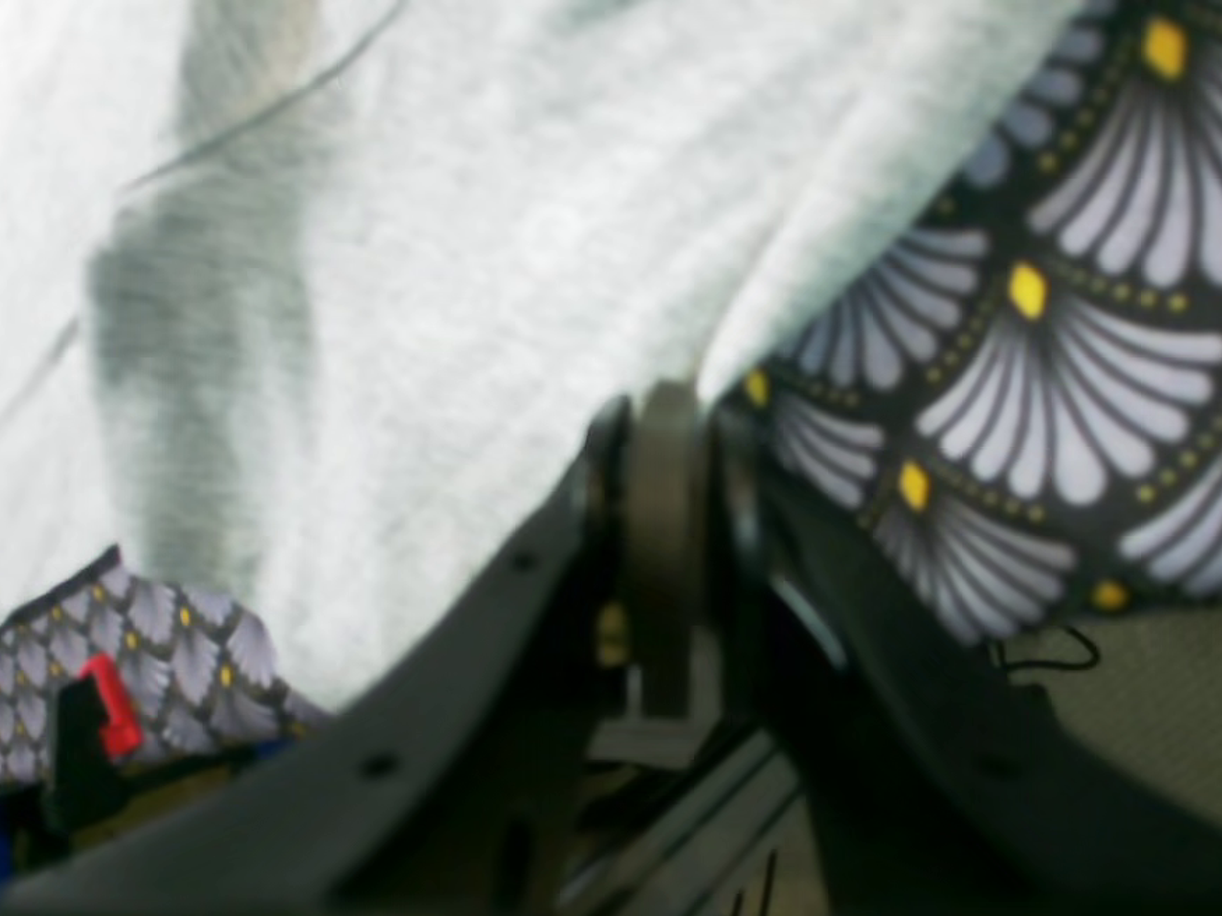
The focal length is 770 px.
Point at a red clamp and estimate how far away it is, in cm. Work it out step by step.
Pixel: (119, 735)
Edge pixels: (94, 654), (128, 754)
Apparent size = √((128 − 94)² + (754 − 654)²) = 106 px
True size ≈ 3.6 cm
Depth = focal length × true size / apparent size = 770 × 3.6 / 106 = 26.2 cm
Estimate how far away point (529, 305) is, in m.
0.128
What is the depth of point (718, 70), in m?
0.105
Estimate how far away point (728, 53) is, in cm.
10.4
